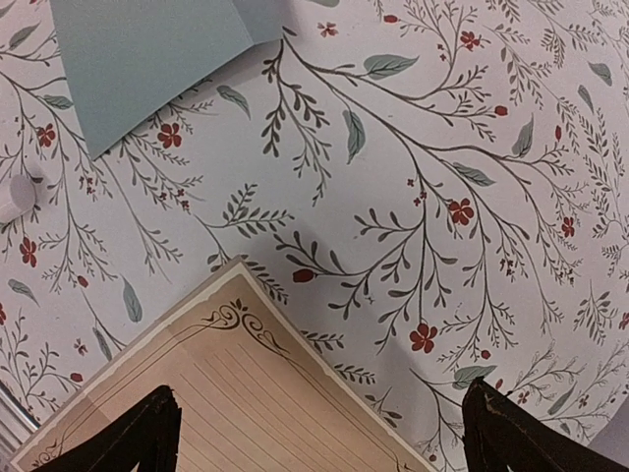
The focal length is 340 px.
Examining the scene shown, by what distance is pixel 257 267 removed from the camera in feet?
0.559

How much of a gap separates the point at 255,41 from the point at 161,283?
5.15 inches

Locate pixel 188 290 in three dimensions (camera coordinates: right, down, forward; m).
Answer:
(-0.068, 0.030, 0.169)

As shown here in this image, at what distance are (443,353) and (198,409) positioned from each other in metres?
0.153

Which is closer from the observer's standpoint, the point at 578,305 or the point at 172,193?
the point at 172,193

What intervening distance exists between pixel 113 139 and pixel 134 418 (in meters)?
0.146

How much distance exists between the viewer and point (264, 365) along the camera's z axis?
176 millimetres

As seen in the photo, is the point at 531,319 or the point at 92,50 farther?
the point at 531,319

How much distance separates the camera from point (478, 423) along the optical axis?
3.18 inches

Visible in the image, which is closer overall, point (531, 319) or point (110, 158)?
point (110, 158)

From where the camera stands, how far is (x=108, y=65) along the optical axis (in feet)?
0.497

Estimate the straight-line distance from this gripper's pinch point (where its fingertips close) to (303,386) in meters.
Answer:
0.093

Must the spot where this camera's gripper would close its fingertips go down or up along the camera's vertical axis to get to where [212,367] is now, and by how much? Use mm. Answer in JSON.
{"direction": "down", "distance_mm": 23}

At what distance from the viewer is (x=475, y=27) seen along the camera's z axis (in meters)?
0.165

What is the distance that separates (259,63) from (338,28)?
48 millimetres

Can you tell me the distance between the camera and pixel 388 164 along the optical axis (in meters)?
0.170

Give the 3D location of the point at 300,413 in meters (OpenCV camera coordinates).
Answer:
(-0.009, 0.107, 0.181)

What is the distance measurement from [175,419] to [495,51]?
0.247 meters

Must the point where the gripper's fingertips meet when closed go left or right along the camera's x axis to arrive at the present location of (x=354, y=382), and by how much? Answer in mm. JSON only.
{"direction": "right", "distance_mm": 21}

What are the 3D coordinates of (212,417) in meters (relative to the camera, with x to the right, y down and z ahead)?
(-0.063, 0.112, 0.177)

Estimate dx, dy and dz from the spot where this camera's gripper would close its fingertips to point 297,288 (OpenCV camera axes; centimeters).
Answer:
(-1.1, -2.4, 8.0)

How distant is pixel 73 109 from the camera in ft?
0.500

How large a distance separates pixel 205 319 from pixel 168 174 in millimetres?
79

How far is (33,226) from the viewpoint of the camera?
0.157 meters

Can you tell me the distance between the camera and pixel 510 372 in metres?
0.190
